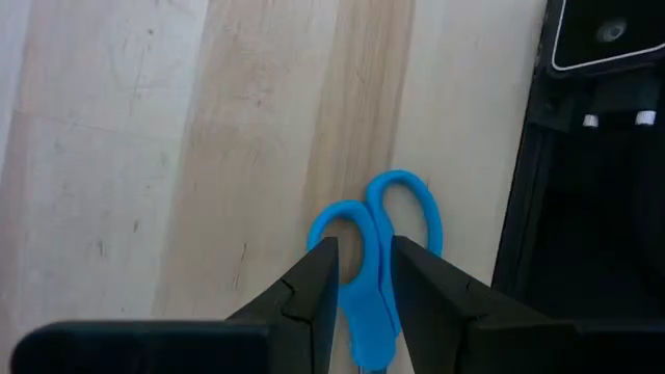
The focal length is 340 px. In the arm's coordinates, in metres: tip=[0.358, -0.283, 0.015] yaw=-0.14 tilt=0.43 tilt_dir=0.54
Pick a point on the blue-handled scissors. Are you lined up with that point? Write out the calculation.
Blue-handled scissors: pixel (366, 295)
Where the gripper would land: (341, 235)
Error right in the image ≈ 0.008 m
Error up in the image ≈ -0.023 m
Image right, in the arm's axes = (cos(yaw), sin(yaw)) = (cos(-0.14), sin(-0.14)) = (0.990, -0.140)
Image up, in the arm's axes = (-sin(yaw), cos(yaw)) = (0.140, 0.990)
Move = error right · image right + error up · image up = 0.008 · (0.990, -0.140) + (-0.023) · (0.140, 0.990) = (0.005, -0.024) m
Target = tip + move = (0.358, -0.283) + (0.005, -0.024) = (0.363, -0.307) m
Distance to move = √(0.005² + (-0.024)²) = 0.025 m
Lined up (within 0.02 m)? 0.025 ≥ 0.02, so no
